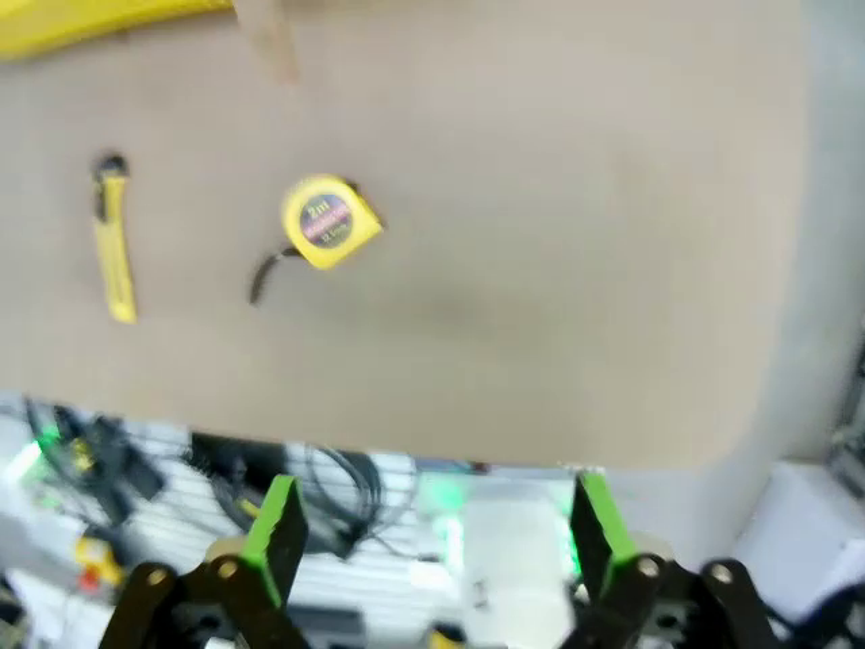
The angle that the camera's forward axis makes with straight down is 19 degrees.
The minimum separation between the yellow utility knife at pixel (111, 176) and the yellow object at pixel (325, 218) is 5.8 inches.
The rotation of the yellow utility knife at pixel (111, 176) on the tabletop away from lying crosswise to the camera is 85 degrees.
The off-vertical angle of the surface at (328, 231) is 88 degrees.
